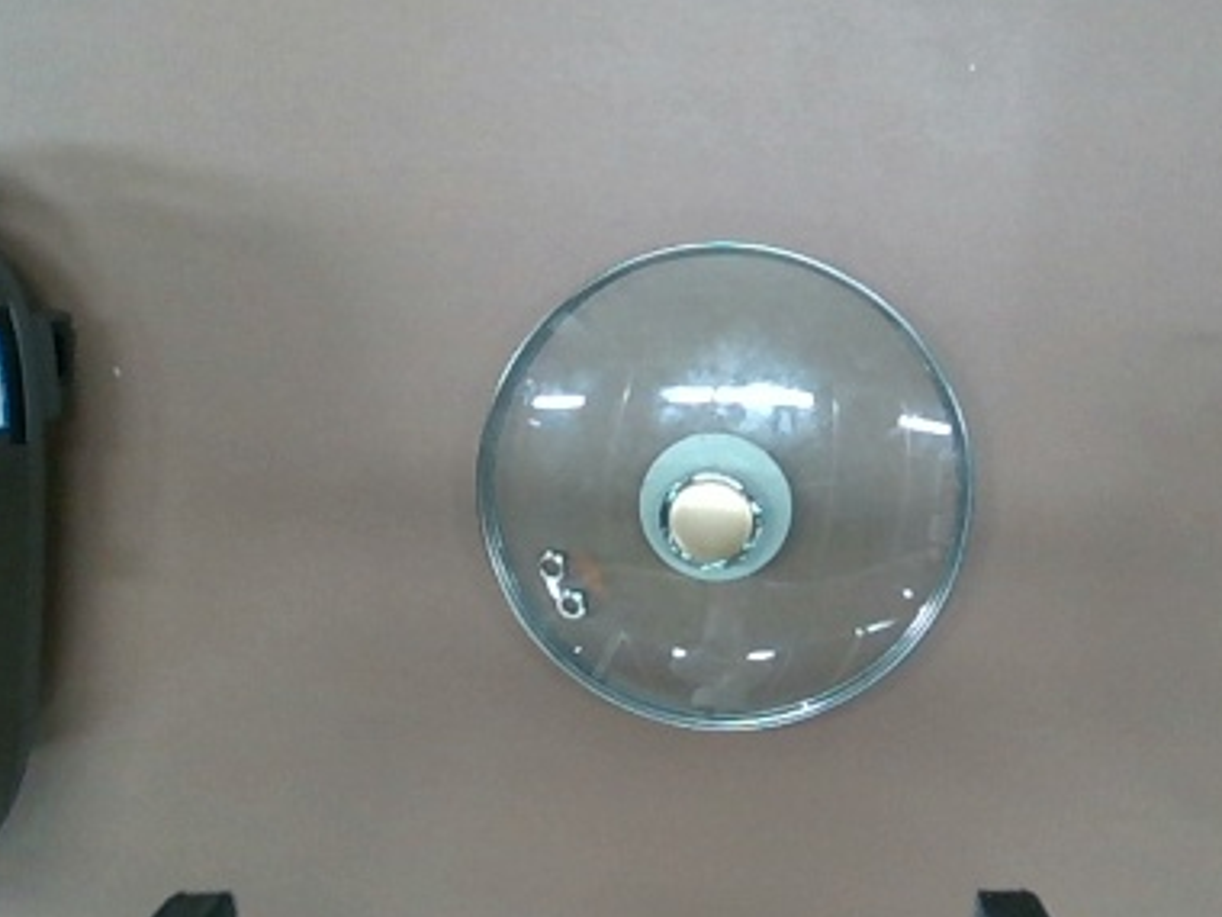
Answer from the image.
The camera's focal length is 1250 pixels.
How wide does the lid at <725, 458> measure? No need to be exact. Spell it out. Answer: twenty-four centimetres
